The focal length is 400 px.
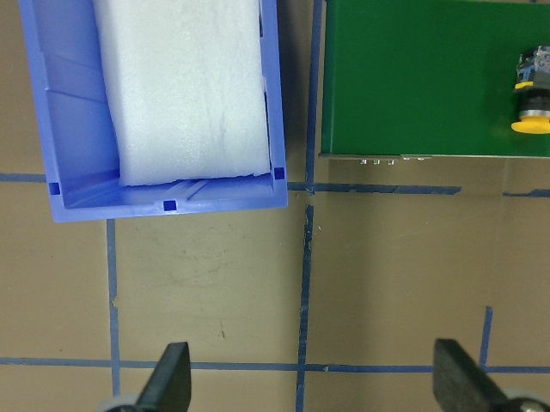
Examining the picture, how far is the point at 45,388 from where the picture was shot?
0.526 metres

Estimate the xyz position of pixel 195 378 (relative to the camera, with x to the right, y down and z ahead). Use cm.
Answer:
(-11.4, 22.7, 52.6)

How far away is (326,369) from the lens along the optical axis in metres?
0.529

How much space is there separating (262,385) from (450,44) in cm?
46.3

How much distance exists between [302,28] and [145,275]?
34.9 cm

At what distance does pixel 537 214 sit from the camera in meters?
0.500

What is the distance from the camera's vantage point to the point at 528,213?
19.67 inches

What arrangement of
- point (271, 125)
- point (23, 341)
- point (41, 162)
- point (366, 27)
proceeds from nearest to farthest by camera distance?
point (271, 125) < point (366, 27) < point (41, 162) < point (23, 341)

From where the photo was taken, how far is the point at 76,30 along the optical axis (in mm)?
379

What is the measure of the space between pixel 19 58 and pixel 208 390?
46.3 cm

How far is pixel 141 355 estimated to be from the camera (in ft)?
1.708

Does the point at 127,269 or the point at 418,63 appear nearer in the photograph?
the point at 418,63

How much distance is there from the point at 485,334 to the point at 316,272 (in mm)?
242

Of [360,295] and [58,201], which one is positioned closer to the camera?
[58,201]

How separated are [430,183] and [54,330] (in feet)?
1.666

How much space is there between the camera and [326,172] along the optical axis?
1.583 ft

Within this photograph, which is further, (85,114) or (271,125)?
(85,114)

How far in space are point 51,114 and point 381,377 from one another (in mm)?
489

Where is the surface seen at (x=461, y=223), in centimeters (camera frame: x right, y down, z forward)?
(22.3, 2.1, 49.9)

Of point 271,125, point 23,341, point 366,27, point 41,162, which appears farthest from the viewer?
point 23,341

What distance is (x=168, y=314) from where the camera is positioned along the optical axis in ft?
1.678

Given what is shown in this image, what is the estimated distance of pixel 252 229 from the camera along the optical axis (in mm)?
494

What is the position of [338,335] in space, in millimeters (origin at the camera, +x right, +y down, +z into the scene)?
(73, 168, 522)
